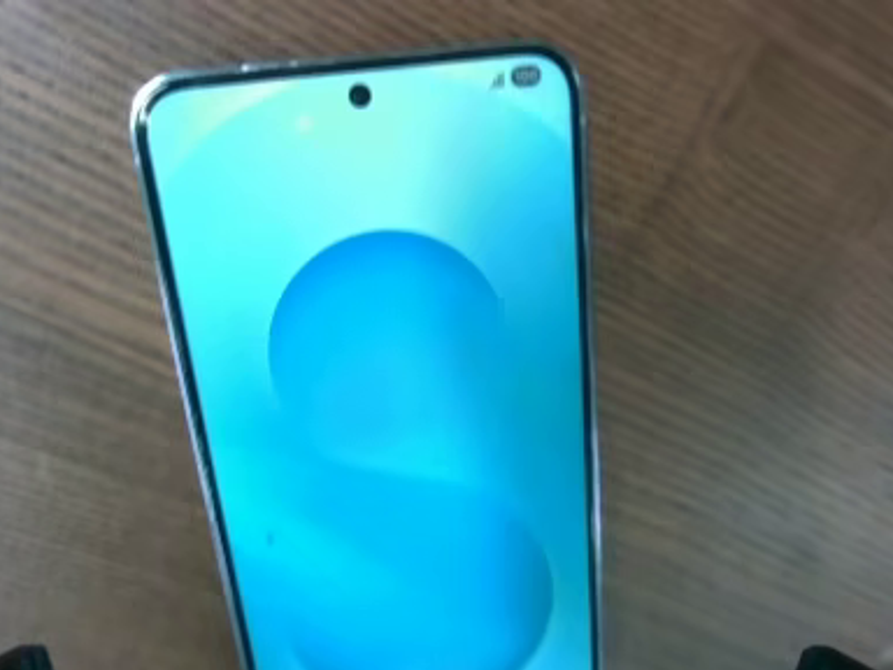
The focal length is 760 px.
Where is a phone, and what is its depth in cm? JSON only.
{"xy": [366, 182], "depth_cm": 12.0}
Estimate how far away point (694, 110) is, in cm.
13.2
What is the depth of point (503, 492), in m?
0.138
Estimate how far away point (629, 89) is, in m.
0.130
